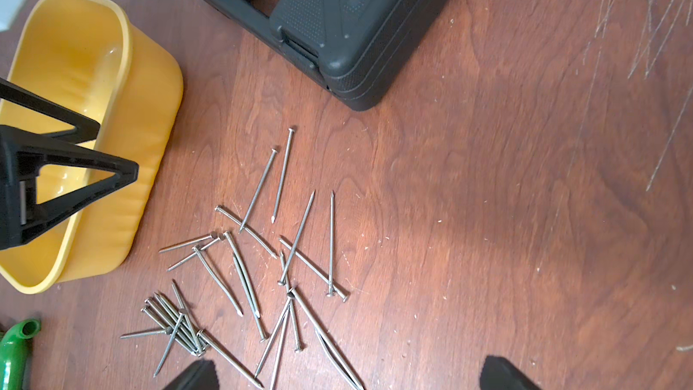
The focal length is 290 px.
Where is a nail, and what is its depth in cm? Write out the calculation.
Position in the image: (274, 148)
Endpoints: (240, 233), (275, 148)
Apparent size = √((275 - 240)² + (233 - 148)²) = 92 px
Actual size ≈ 7.3 cm
Distance = focal length · actual size / apparent size = 290 · 7.3 / 92 = 23.0 cm
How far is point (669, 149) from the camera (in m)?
0.160
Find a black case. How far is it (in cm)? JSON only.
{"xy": [357, 8], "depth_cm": 16.0}
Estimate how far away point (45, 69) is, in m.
0.306
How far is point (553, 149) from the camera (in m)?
0.178
